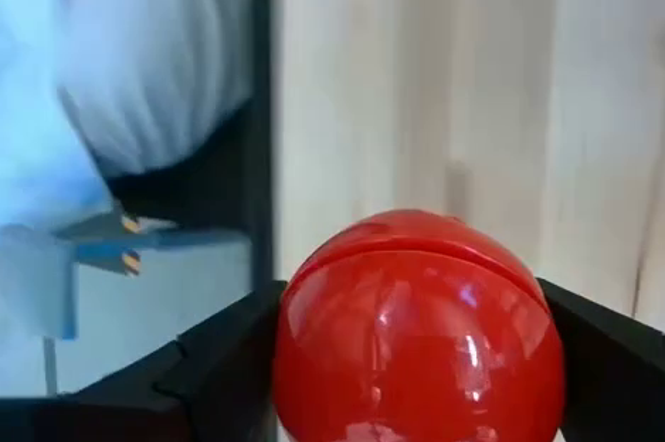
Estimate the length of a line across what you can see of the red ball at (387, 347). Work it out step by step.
Actual span ≈ 5.1 cm
Edge pixels: (277, 347), (560, 347)
Apparent span = 560 − 277 = 283 px
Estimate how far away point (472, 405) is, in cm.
7.1
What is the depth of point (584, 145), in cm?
18.2
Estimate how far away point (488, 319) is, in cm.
7.4
